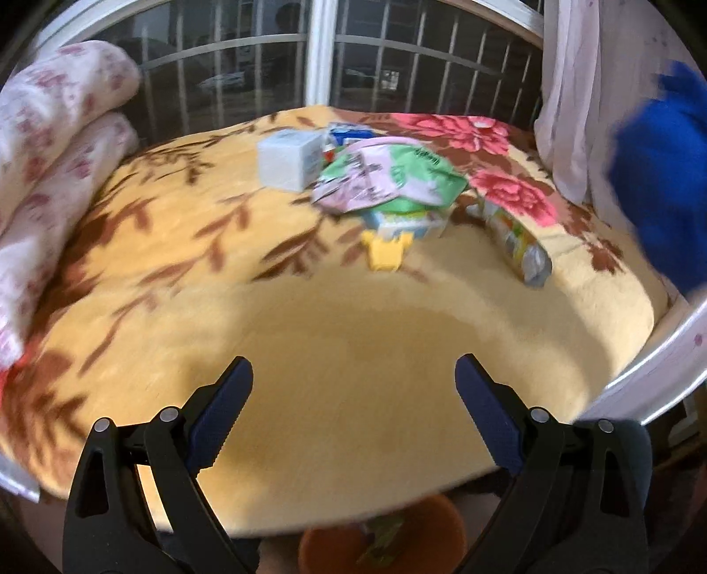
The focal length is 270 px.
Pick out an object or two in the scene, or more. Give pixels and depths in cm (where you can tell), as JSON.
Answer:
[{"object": "white box", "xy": [290, 161], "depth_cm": 28.0}, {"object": "snack wrapper", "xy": [517, 243], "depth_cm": 22.4}, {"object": "pale carton", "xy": [407, 223], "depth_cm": 27.2}, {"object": "orange bin", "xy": [385, 543]}, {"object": "rolled floral quilt", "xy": [53, 155]}, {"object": "yellow blanket", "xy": [354, 318], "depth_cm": 18.9}]

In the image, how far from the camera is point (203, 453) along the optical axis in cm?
6.2

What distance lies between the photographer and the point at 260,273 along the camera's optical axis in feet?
0.758

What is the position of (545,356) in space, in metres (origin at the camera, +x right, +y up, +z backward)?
(0.153, -0.057, -0.174)

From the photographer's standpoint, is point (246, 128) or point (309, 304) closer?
point (309, 304)

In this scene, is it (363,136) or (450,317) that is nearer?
(450,317)

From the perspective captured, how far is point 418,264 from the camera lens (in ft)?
0.848

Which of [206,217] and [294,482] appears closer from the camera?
[294,482]

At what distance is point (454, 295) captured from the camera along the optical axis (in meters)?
0.211

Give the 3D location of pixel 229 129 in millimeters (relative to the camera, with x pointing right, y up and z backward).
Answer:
(-274, 341, -471)

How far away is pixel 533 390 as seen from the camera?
0.156 meters

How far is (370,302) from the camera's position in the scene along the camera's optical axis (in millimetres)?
201

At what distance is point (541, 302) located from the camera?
219 millimetres

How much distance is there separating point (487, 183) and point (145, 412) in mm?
539

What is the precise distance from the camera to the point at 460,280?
228 mm

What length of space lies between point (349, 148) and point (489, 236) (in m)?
0.206

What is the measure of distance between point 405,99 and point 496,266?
0.672 m

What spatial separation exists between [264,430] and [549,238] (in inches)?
17.61
